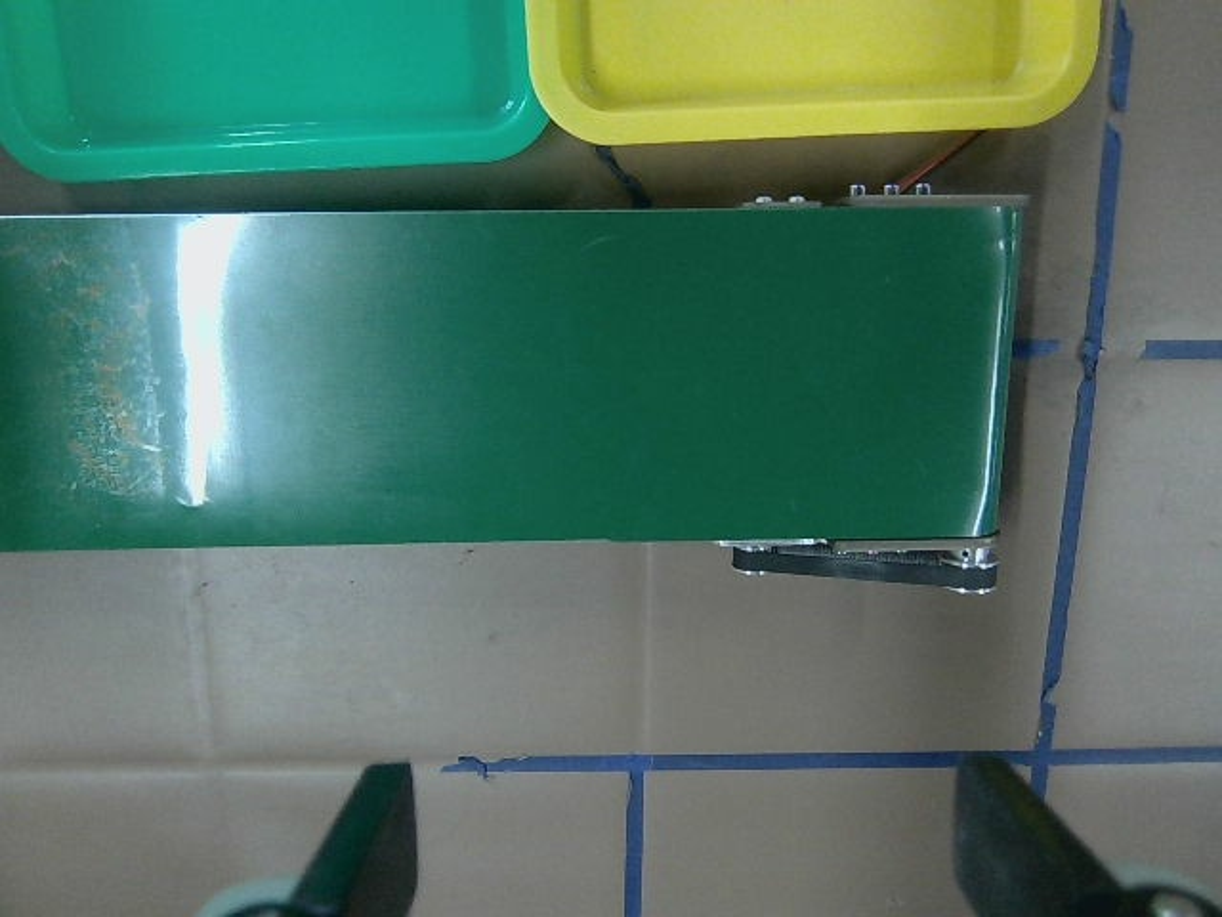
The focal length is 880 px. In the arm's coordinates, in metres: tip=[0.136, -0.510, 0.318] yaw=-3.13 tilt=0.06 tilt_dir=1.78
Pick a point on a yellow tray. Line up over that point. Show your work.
Yellow tray: pixel (631, 71)
Where the gripper would land: (636, 503)
Gap right in the image ≈ 0.001 m
Gap up in the image ≈ 0.202 m
Image right, in the arm's axes = (cos(yaw), sin(yaw)) = (cos(-3.13), sin(-3.13)) = (-1.000, -0.012)
Image up, in the arm's axes = (-sin(yaw), cos(yaw)) = (0.012, -1.000)
Move = gap right × image right + gap up × image up = 0.001 × (-1.000, -0.012) + 0.202 × (0.012, -1.000) = (0.001, -0.202) m
Target = tip + move = (0.136, -0.510) + (0.001, -0.202) = (0.137, -0.712) m
Distance to move = √(0.001² + (-0.202)²) = 0.202 m
Already lined up (within 0.02 m)? 0.202 ≥ 0.02, so no
